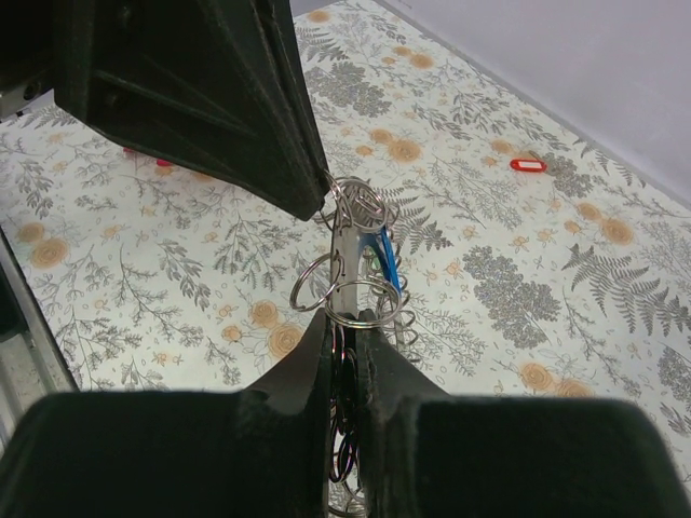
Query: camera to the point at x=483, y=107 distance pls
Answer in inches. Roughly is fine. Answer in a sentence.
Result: It's about 25 in away.
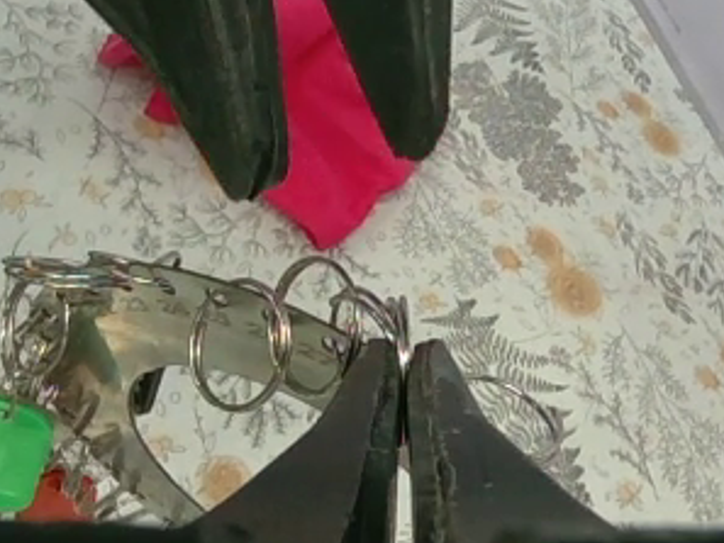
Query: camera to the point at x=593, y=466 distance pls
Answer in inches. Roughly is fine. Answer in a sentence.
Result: It's about 24 in away.
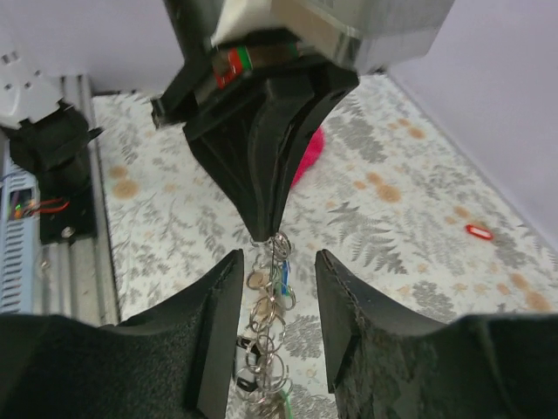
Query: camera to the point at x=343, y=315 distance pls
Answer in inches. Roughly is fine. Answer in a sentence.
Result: It's about 3 in away.
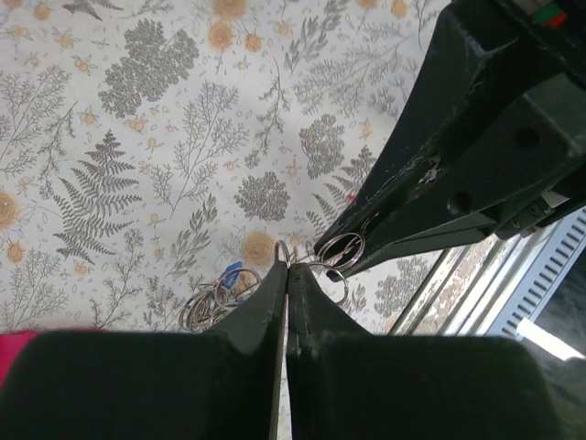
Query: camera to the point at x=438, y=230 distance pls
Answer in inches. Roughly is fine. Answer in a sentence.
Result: It's about 6 in away.
